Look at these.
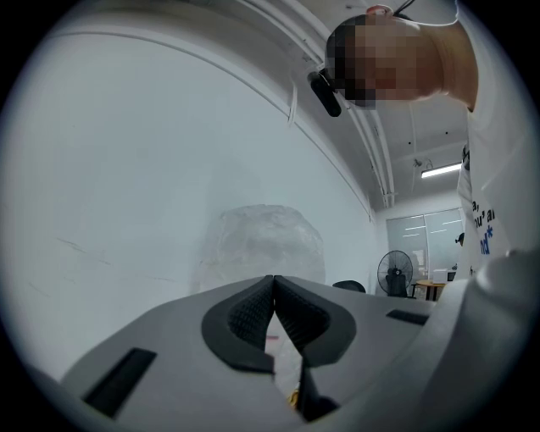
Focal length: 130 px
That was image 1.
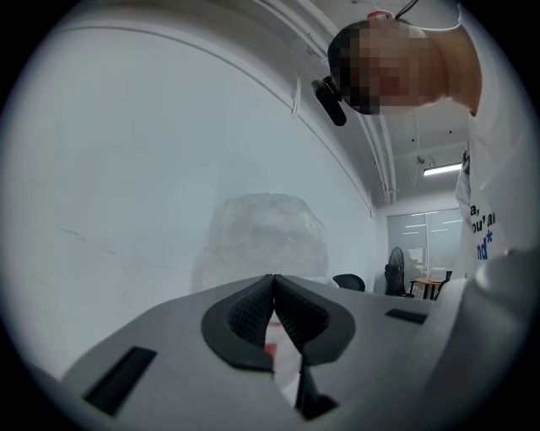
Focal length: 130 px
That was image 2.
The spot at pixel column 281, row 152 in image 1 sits 61.3 centimeters from the camera.
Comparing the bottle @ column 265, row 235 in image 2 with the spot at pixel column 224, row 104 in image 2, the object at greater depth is the spot at pixel column 224, row 104 in image 2.
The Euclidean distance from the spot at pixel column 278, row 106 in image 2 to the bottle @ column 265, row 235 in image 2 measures 81.5 centimeters.
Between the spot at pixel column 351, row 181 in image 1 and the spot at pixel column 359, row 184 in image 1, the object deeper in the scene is the spot at pixel column 359, row 184 in image 1.
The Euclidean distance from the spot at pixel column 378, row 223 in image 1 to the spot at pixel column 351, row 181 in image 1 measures 263.1 centimeters.
